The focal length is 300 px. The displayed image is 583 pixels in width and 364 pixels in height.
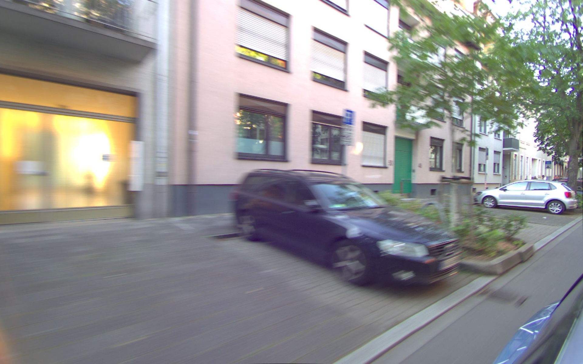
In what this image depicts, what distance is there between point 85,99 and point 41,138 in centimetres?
427

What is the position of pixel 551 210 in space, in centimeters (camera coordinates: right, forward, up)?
(1222, 1397, -141)

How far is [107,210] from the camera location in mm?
7393

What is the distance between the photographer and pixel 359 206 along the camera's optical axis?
471 centimetres

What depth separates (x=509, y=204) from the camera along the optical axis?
1575 centimetres

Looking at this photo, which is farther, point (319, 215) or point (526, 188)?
point (526, 188)

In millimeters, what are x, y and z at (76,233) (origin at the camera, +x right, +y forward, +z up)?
(-4062, 5784, -1017)

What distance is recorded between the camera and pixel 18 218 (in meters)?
6.32

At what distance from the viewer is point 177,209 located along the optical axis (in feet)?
26.2

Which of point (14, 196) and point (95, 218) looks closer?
point (14, 196)

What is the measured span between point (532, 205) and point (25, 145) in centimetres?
1836

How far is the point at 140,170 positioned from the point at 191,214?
1692mm

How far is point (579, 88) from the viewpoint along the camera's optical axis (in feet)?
45.7

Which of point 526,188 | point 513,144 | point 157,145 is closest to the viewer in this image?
point 157,145

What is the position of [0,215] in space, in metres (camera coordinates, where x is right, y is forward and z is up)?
(-5.86, 6.15, -0.73)

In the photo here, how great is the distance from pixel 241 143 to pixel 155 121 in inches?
112

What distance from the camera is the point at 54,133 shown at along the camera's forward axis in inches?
263

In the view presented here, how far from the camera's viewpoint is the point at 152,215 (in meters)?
7.70

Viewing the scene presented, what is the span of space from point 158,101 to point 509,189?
15635 mm

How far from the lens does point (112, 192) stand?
7.42 metres

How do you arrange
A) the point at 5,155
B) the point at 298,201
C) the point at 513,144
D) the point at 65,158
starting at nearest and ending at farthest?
the point at 298,201 → the point at 5,155 → the point at 65,158 → the point at 513,144

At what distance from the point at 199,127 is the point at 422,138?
13109 mm

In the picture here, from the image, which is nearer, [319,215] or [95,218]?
[319,215]
